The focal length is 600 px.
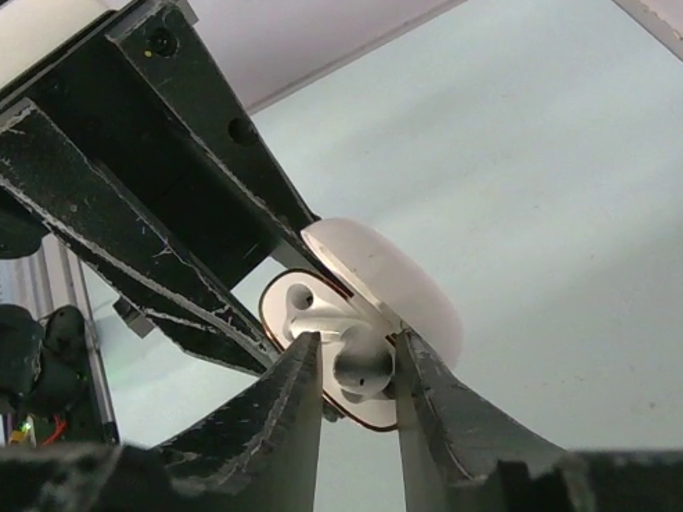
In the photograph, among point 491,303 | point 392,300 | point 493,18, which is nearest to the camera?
point 392,300

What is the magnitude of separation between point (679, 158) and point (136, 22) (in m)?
0.567

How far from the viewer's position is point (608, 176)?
58.9cm

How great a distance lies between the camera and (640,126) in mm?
607

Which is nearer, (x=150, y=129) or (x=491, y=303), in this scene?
(x=150, y=129)

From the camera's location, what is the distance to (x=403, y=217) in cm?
63.2

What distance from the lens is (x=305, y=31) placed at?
78.8cm

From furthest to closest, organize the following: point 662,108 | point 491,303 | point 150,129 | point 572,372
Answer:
point 662,108 > point 491,303 > point 572,372 > point 150,129

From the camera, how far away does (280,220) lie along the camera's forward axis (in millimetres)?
178

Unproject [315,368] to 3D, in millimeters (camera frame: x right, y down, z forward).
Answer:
(-6, 24, 126)

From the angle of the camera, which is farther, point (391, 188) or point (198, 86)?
point (391, 188)

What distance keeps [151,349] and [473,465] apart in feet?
2.032

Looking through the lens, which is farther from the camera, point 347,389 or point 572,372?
point 572,372

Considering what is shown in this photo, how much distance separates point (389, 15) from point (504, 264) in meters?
0.426

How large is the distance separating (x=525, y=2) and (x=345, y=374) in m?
0.716

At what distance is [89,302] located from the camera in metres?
0.694

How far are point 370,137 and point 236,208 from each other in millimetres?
499

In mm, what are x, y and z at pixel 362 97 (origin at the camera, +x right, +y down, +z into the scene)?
(26, -193, 732)

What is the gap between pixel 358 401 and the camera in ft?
0.495

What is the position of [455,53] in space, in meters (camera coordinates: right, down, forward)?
(0.138, -0.246, 0.725)

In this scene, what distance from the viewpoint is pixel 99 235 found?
170mm

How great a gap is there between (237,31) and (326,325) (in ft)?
2.237

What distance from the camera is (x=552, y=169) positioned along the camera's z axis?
24.08 inches
